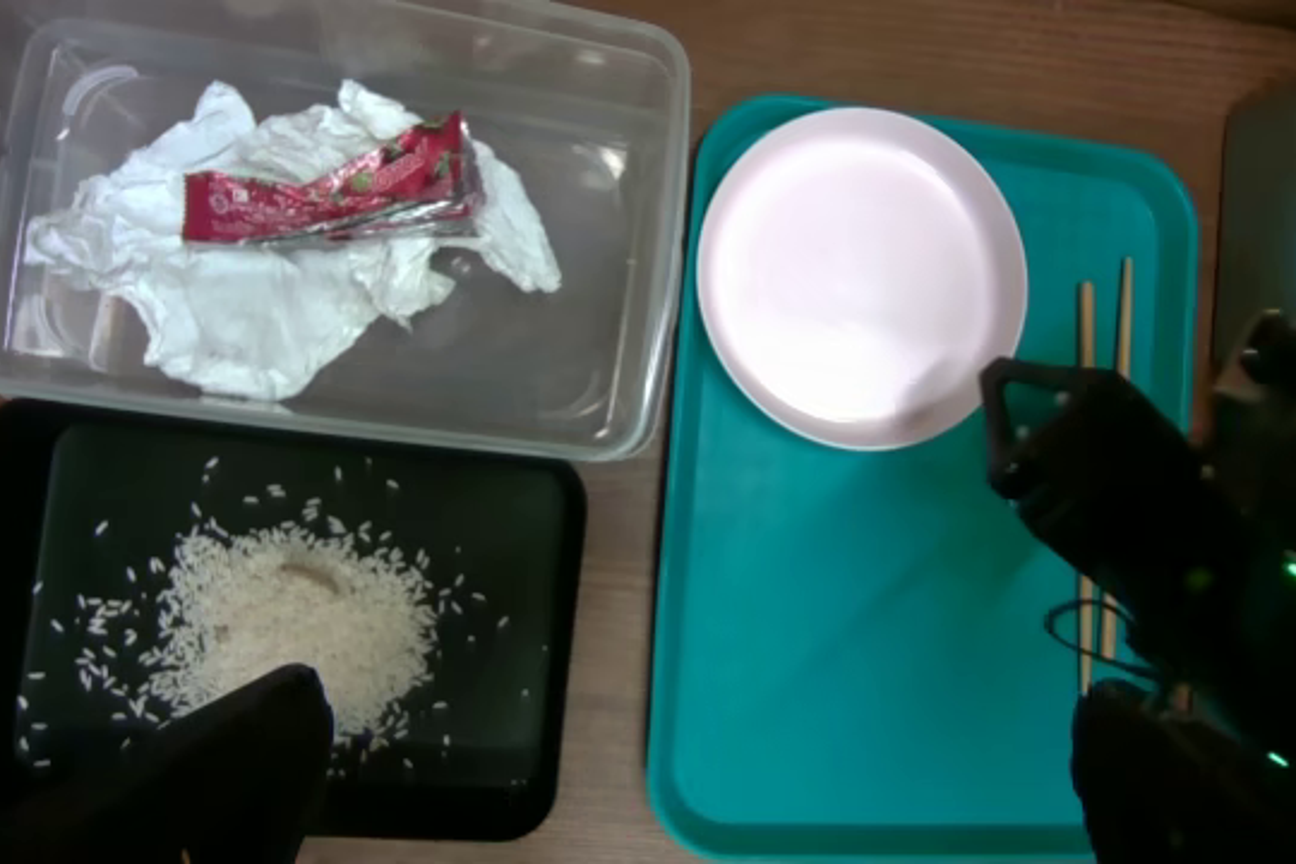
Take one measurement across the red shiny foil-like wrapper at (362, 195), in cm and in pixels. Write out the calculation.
True span ~ 13.2 cm
Edges: (183, 236), (473, 170)
Apparent span = sqrt((473 - 183)**2 + (236 - 170)**2) = 297 px
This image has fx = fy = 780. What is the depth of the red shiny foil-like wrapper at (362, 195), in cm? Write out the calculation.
Depth = focal length * true span / apparent span = 780 * 13.2 / 297 = 34.7 cm
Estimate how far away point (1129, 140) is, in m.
0.48
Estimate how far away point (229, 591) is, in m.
0.38
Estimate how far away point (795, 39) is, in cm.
44.5
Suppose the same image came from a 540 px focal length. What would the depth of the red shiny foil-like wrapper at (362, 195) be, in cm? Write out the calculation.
Depth = focal length * true span / apparent span = 540 * 13.2 / 297 = 24.0 cm
